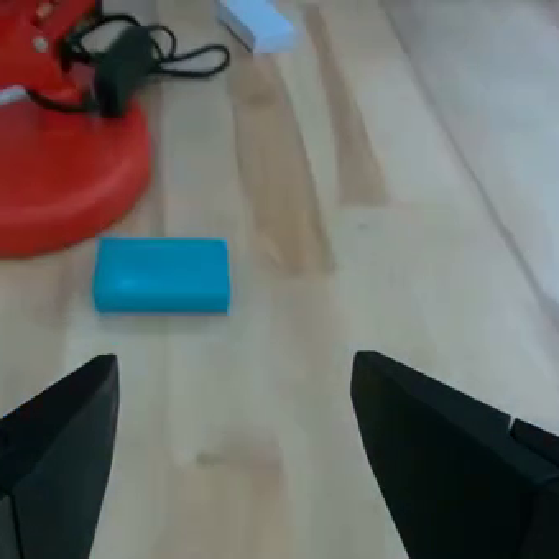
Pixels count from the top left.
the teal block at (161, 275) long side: 6.2 cm
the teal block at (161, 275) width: 3.8 cm
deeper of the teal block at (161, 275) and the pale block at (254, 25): the pale block
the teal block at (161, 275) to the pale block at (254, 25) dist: 23.8 cm
